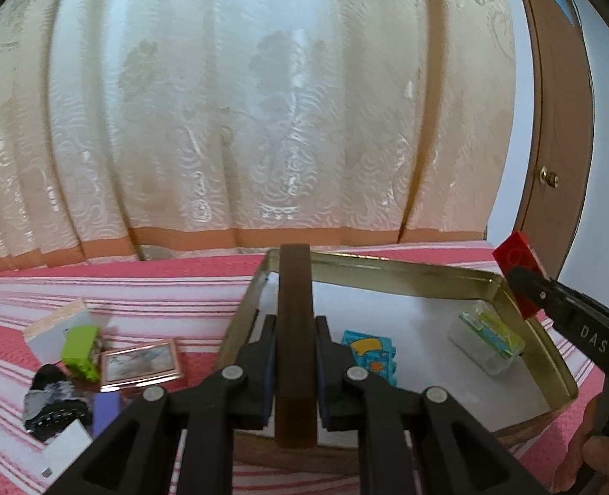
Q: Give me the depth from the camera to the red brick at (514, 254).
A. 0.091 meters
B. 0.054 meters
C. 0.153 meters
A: C
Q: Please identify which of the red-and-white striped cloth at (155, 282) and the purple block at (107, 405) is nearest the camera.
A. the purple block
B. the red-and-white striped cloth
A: A
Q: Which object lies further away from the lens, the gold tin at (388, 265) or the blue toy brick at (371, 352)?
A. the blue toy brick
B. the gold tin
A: B
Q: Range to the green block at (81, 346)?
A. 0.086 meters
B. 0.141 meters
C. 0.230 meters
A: B
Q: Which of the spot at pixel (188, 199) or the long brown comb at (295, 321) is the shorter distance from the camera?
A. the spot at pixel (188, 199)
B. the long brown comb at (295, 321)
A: B
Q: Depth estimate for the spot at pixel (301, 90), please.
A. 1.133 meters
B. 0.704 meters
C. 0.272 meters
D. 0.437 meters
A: C
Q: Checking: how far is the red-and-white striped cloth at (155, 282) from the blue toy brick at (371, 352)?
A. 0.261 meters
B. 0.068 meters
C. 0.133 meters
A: A
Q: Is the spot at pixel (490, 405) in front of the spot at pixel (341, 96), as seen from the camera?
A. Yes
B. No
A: A
